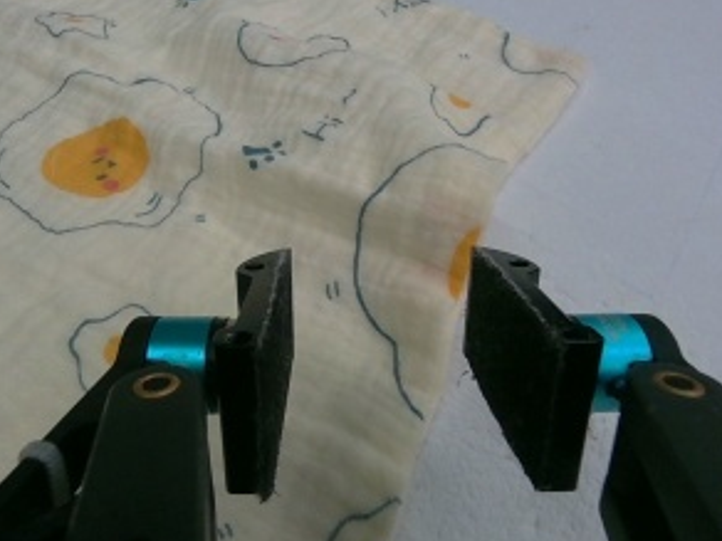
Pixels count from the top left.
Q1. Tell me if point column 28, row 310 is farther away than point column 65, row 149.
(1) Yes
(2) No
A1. 2

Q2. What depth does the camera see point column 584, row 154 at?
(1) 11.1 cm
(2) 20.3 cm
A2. 2

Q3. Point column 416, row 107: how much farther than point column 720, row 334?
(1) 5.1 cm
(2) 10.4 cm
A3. 1

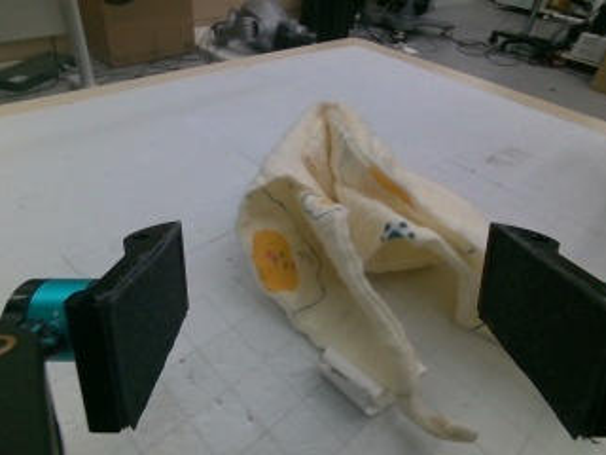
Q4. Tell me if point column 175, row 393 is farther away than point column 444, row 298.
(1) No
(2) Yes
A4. 1

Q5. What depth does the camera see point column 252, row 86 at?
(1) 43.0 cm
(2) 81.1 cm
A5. 1

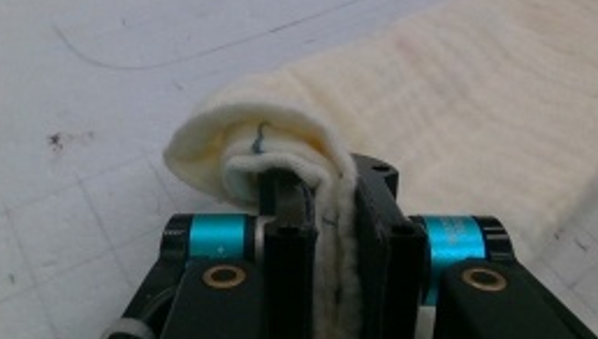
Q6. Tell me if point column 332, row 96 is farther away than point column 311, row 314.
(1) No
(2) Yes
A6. 2

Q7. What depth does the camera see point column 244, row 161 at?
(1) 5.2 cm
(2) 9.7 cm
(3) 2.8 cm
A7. 2

